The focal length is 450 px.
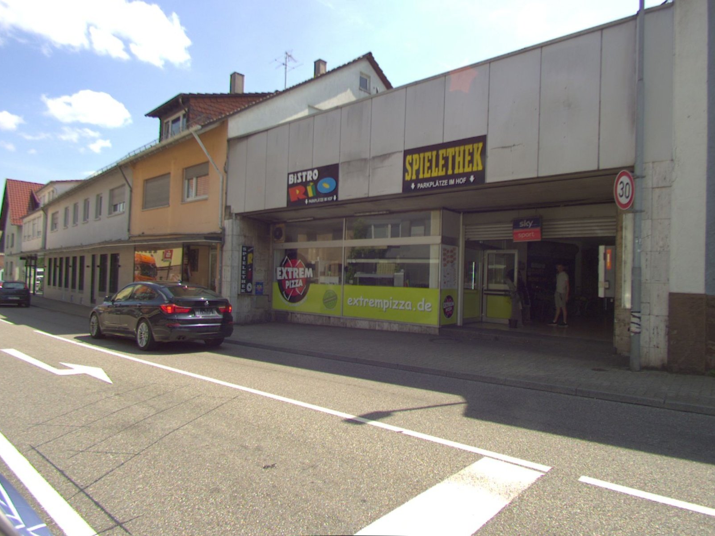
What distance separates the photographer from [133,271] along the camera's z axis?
64.3 ft

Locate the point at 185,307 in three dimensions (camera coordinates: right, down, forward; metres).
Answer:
(-3.49, 0.78, 9.02)

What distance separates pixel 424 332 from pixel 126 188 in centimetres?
1647

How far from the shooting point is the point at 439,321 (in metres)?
11.2

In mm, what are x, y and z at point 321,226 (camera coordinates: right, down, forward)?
(-1276, -1427, 15566)

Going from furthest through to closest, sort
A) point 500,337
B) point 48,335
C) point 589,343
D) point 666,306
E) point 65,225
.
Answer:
point 65,225
point 48,335
point 500,337
point 589,343
point 666,306

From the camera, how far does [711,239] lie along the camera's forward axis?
22.3 ft

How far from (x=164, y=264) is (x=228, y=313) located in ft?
40.5

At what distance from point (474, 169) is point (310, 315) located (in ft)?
23.7

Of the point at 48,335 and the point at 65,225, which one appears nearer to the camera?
the point at 48,335

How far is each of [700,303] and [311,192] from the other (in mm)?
8960

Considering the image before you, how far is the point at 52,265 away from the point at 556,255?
33.0 metres

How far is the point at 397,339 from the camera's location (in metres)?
10.8

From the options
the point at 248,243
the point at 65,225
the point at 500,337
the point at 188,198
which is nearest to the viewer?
the point at 500,337

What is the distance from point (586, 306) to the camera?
740 inches

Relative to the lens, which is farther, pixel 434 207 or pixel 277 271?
pixel 277 271

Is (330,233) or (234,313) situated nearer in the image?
(234,313)

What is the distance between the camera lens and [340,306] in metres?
13.4

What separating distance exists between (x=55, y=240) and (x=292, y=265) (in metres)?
25.5

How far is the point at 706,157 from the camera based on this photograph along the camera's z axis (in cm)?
687

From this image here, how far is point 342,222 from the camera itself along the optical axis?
47.8ft

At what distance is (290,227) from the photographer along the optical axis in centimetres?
1637

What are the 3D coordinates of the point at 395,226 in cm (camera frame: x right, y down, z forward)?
(128, -136, 1517)
